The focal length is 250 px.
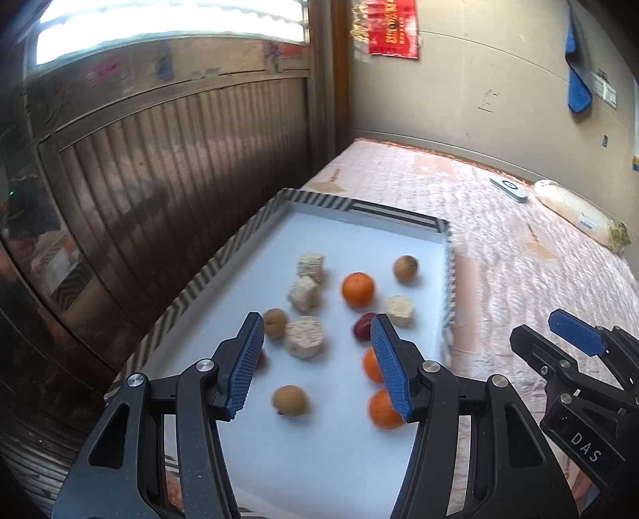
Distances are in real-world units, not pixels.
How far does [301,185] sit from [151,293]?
0.500 meters

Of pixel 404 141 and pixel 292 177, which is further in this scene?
pixel 404 141

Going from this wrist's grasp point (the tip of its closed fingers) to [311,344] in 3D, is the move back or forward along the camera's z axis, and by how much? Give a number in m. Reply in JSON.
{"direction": "forward", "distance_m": 0.047}

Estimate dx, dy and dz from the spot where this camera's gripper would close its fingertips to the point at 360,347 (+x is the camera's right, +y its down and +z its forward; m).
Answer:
(0.037, 0.037, 0.062)

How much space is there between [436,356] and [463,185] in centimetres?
39.2

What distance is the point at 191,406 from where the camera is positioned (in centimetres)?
5.5

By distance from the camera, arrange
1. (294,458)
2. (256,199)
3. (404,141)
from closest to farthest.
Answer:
(294,458) < (256,199) < (404,141)

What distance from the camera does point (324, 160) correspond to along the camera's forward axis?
0.750 meters

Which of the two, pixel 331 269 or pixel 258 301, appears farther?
pixel 331 269

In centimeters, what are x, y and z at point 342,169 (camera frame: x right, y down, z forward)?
(5.2, -18.2, 46.3)

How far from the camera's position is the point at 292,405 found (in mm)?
141

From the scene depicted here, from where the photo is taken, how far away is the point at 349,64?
0.618 m

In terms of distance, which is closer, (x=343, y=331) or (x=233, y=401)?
(x=233, y=401)

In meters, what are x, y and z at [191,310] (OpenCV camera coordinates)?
(-0.117, 0.046, 0.206)

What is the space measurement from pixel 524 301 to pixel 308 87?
65.5 centimetres

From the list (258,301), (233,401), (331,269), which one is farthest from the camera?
(331,269)

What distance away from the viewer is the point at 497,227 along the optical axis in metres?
0.315

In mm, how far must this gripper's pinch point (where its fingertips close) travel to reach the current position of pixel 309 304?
84

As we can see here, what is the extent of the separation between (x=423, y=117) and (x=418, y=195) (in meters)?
0.487

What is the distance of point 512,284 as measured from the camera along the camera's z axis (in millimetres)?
230

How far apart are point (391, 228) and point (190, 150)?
0.299m

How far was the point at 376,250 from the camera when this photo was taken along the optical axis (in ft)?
0.910

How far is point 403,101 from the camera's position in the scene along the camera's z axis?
644 millimetres

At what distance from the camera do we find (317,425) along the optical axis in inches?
5.79

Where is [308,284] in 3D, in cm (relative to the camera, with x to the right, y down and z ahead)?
(-0.6, 2.0, 21.2)

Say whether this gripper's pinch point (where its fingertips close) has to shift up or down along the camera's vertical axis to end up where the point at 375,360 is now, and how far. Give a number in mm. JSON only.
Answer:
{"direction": "down", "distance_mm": 35}

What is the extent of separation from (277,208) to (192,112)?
196mm
